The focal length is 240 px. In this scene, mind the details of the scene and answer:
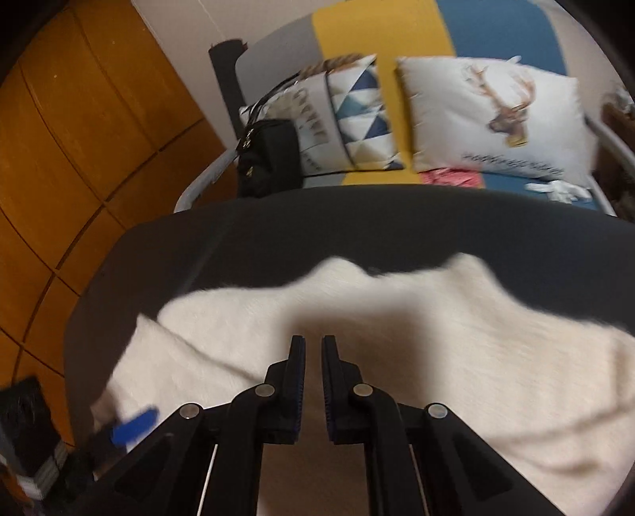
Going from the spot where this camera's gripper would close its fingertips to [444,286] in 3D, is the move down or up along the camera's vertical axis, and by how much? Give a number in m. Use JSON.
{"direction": "up", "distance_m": 0.032}

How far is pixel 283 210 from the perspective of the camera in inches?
11.32

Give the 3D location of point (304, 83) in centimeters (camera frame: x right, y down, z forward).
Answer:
(-2.4, -56.0, 54.0)

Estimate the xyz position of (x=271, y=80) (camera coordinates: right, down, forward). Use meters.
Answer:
(-0.148, -0.709, 0.656)

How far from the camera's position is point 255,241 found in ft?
0.868

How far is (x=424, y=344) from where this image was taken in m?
0.131

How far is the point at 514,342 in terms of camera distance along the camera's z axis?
106 mm

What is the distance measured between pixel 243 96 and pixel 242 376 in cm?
101.7

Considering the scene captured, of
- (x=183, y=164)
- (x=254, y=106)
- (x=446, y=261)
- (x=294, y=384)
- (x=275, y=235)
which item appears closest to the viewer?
(x=294, y=384)

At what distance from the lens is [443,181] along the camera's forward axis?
0.514 meters

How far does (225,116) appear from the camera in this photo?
1.068 meters

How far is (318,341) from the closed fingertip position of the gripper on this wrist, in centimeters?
2.7

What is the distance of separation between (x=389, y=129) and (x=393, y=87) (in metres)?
0.135

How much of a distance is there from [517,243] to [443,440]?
17.4cm

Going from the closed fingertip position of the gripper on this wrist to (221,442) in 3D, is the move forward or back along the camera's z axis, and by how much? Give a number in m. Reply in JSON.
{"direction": "back", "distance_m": 0.075}

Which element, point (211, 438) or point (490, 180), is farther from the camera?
point (490, 180)

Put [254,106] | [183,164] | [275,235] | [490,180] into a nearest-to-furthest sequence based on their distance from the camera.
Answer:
[275,235] → [490,180] → [254,106] → [183,164]

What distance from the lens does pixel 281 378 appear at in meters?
0.094

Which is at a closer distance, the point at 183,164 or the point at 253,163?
the point at 253,163

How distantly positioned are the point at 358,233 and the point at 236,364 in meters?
0.148

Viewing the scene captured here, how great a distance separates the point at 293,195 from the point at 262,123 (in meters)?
0.454

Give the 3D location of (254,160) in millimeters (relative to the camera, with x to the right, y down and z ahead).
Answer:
(-178, -370, 683)

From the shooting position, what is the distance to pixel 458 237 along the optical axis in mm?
171

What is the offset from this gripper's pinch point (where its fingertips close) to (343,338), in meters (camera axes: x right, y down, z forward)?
(0.018, 0.000, 0.022)

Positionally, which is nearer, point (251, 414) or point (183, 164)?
point (251, 414)

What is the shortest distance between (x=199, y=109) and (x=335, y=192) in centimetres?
134.0

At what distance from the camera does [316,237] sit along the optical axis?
23.1cm
